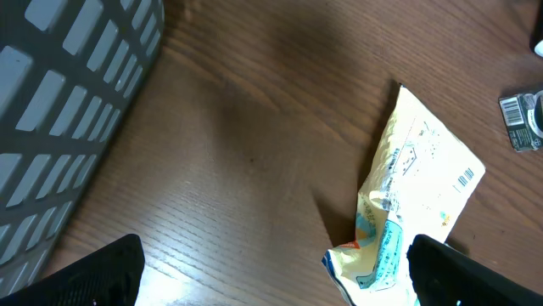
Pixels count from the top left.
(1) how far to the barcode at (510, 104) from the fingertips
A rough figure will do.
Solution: Approx. 37 cm
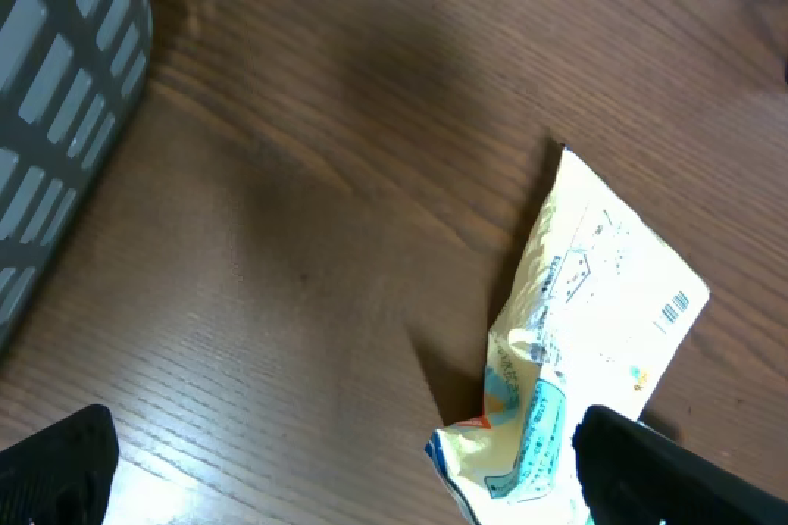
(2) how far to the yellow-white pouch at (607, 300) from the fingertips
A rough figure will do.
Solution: Approx. 21 cm
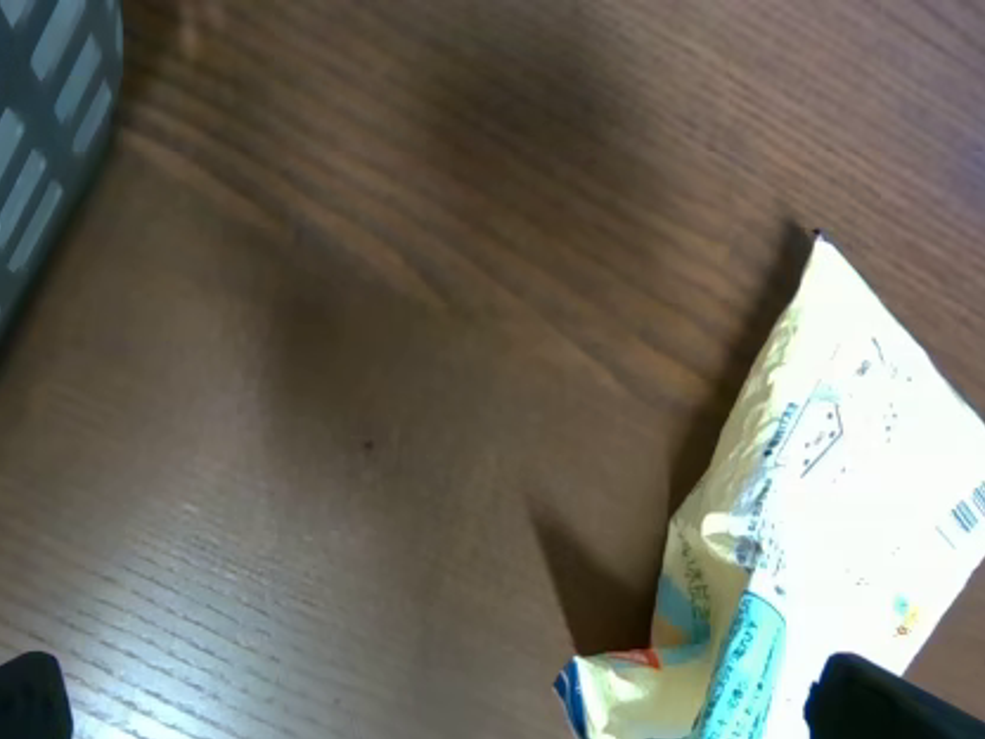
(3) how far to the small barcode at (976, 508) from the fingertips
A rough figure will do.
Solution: Approx. 26 cm
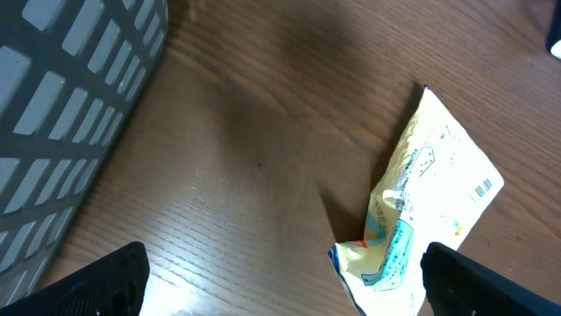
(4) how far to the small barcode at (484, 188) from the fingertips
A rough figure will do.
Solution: Approx. 26 cm
